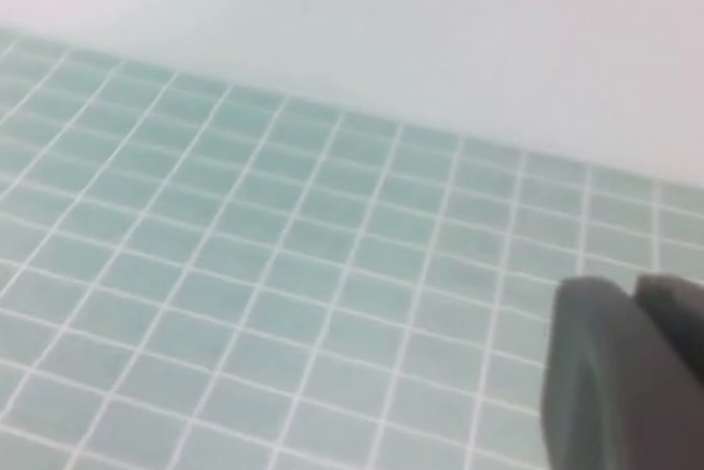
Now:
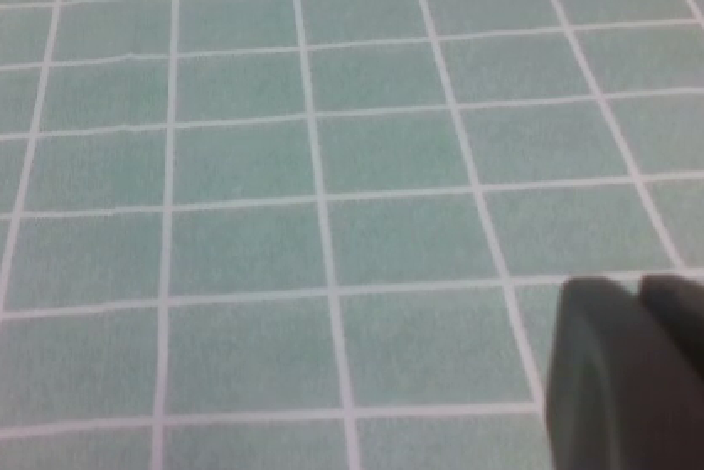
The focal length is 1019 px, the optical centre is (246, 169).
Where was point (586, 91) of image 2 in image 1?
out of view
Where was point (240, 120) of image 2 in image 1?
out of view
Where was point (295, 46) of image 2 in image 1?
out of view
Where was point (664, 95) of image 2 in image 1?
out of view
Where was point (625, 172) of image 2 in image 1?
out of view
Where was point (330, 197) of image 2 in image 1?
out of view
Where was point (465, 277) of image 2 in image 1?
out of view
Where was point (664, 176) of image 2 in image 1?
out of view
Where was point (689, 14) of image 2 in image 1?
out of view
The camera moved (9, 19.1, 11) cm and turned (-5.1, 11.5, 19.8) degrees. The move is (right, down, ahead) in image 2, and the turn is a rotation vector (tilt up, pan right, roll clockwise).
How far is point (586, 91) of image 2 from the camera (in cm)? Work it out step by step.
In image 1: out of view, so can't triangulate
Depth by eye ≈ 37.2 cm
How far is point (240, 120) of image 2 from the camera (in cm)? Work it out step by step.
In image 1: out of view, so can't triangulate
Depth by eye ≈ 37.4 cm
